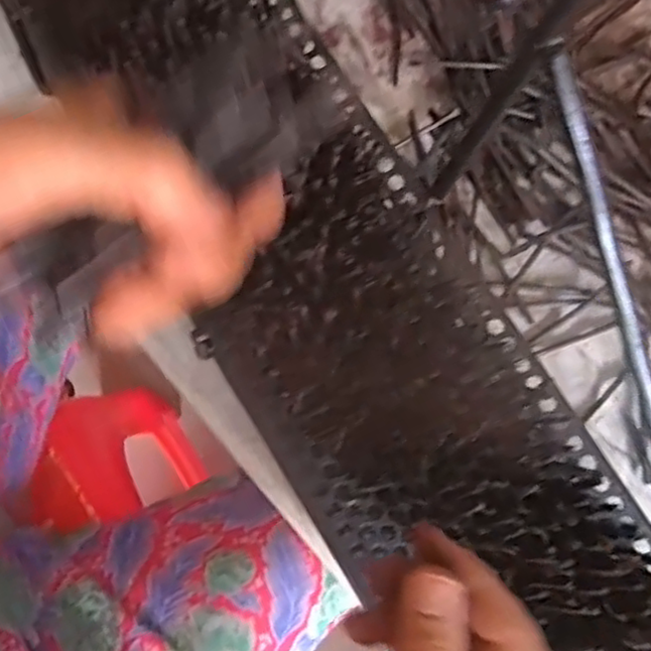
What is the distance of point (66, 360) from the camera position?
53.4cm

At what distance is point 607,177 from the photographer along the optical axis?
481 millimetres

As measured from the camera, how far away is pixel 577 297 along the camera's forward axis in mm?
458

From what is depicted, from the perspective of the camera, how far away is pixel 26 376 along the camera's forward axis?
0.49 m

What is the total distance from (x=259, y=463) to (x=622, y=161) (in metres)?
0.31

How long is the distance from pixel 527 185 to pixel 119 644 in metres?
0.40

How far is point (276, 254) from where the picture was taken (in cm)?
32.7

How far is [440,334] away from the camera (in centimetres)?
33.1

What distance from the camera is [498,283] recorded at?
1.498 ft

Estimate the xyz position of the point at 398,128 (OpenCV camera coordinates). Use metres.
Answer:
(0.046, -0.133, 0.471)

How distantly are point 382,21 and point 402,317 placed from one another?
10.47 inches

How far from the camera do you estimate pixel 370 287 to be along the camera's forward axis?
0.33 metres

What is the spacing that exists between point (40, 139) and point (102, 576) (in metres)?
0.34

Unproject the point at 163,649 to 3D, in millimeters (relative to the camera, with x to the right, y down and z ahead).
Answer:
(-105, 206, 410)

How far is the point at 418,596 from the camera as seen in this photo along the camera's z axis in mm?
223

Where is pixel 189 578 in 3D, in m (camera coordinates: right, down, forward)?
(-0.094, 0.172, 0.441)
